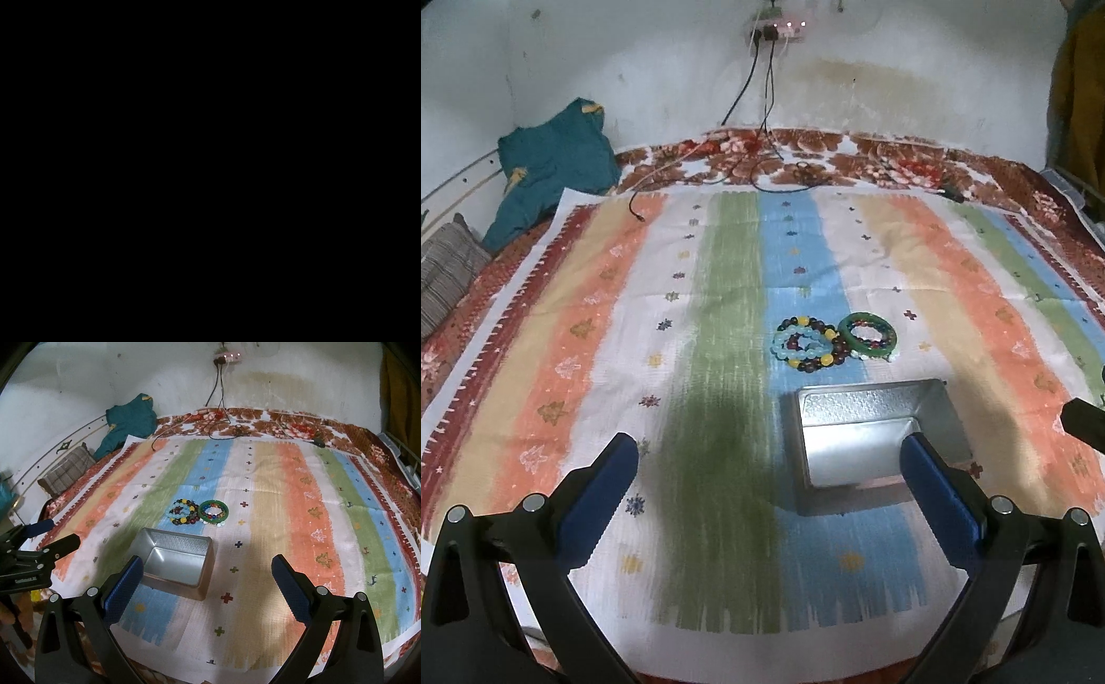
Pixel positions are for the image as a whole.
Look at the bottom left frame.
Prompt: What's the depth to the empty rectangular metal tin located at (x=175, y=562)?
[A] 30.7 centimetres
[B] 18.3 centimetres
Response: [A]

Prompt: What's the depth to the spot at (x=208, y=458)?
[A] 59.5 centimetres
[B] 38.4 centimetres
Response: [A]

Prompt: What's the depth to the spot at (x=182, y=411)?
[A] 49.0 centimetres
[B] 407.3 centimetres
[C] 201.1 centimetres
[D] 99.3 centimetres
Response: [D]

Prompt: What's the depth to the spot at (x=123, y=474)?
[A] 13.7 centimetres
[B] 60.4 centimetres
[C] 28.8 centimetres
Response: [B]

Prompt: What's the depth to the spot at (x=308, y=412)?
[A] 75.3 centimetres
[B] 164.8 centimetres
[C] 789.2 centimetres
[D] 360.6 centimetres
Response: [A]

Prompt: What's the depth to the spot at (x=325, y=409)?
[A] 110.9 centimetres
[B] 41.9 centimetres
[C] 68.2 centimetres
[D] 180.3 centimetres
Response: [C]

